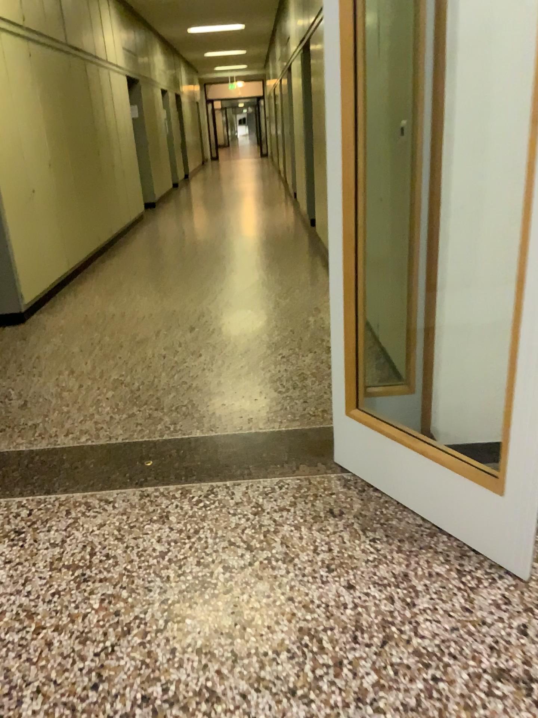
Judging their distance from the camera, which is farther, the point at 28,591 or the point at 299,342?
the point at 299,342

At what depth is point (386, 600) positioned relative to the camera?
1828mm

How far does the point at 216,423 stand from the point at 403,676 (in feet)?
5.32

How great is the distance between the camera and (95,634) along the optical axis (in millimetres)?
1783

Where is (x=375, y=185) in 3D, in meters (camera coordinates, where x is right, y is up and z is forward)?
(0.58, 0.89, 3.22)

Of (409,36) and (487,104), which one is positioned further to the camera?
(409,36)

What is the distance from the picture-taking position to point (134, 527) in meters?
2.25

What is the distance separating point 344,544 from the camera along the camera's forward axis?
6.84 feet

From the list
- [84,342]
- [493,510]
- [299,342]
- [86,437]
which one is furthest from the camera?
[84,342]

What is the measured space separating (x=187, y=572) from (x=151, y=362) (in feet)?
6.68

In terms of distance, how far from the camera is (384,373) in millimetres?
3139

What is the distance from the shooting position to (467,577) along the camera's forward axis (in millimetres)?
1894

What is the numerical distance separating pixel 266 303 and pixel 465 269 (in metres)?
2.76

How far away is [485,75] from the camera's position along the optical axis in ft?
6.58

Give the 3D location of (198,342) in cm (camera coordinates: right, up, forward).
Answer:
(-48, 6, 416)

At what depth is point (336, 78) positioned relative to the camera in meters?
2.02

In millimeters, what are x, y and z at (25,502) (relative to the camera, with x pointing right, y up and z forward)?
(-994, -618, 2453)

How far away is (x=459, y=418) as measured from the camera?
7.93ft

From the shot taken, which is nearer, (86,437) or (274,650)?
(274,650)

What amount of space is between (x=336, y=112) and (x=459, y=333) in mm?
948

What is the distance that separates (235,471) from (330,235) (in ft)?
3.56

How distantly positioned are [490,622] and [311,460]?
106 cm

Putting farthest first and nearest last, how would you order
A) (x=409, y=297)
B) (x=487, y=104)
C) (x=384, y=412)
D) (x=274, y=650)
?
(x=384, y=412), (x=409, y=297), (x=487, y=104), (x=274, y=650)
